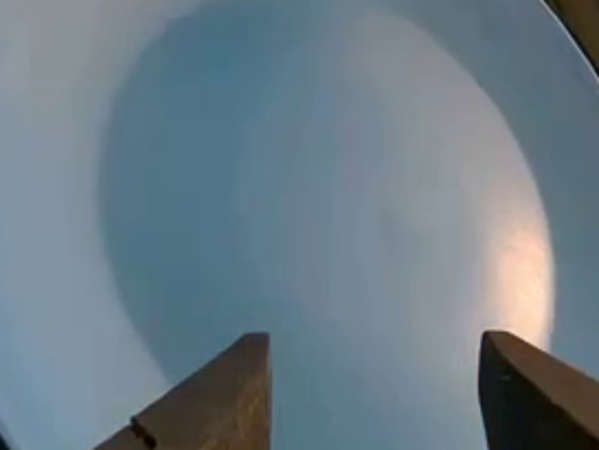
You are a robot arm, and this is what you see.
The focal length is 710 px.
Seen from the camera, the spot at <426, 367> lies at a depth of 21 centimetres.
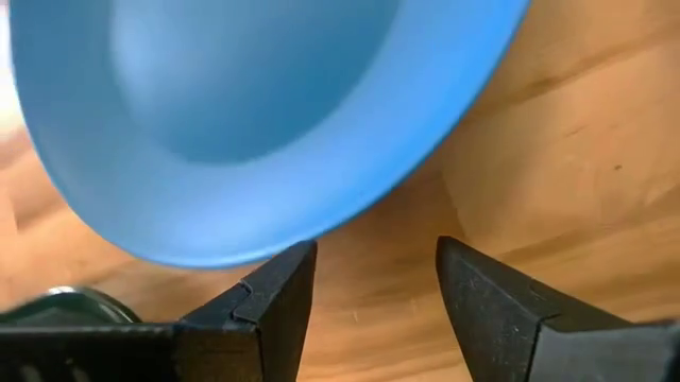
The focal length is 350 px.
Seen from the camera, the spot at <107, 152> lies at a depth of 17 centimetres.
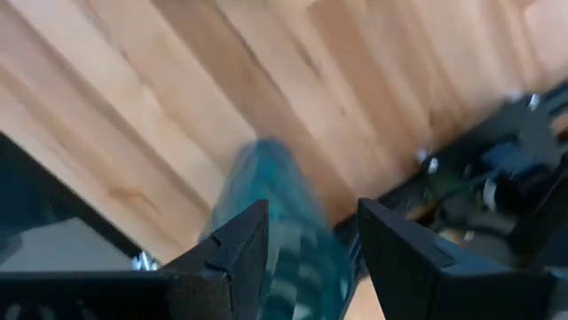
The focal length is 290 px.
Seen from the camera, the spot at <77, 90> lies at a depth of 25 centimetres.
